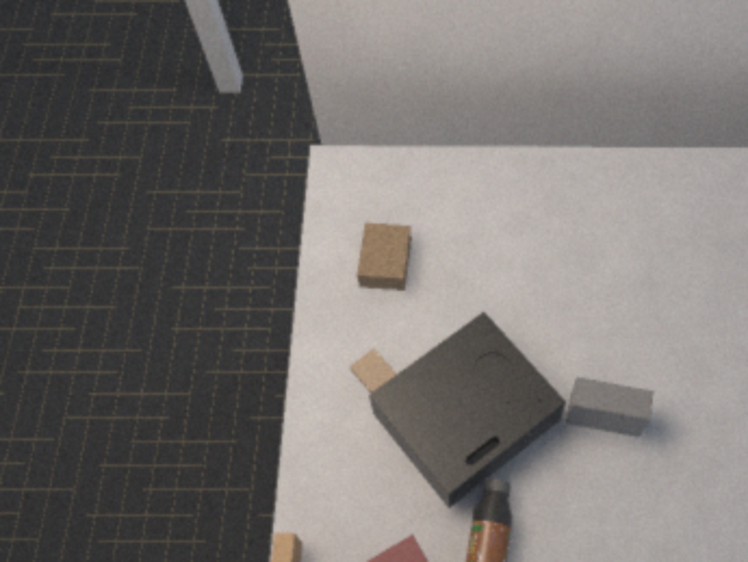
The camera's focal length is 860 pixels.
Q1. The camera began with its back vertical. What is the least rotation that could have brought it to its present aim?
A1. 61 deg.

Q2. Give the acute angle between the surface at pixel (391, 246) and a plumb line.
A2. 90 deg.

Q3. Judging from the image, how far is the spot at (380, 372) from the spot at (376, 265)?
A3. 0.140 m.

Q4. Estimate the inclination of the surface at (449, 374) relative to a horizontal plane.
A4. 0 deg.

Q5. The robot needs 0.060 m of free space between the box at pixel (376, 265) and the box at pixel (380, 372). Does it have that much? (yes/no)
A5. Yes.

